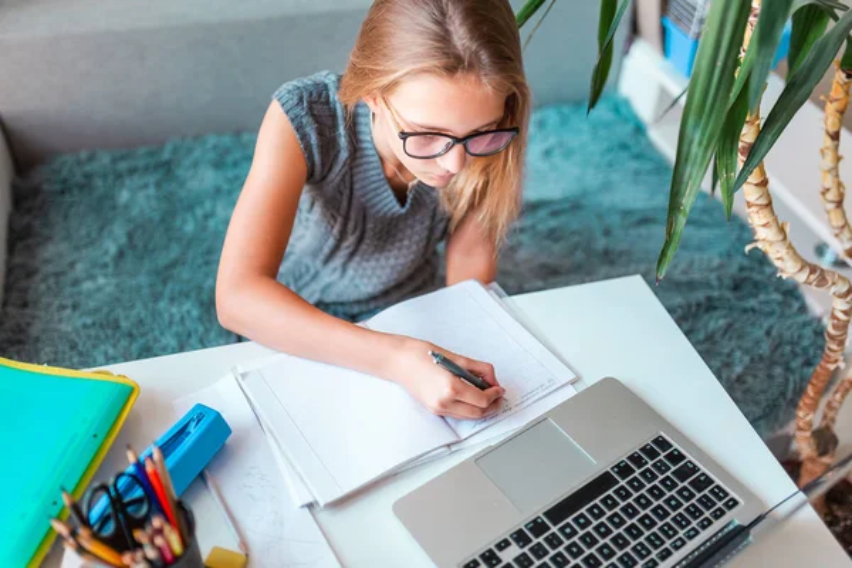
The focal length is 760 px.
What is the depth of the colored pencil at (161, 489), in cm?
53.7
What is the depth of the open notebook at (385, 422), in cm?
79.7
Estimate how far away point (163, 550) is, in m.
0.522
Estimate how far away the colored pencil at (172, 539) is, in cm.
52.0
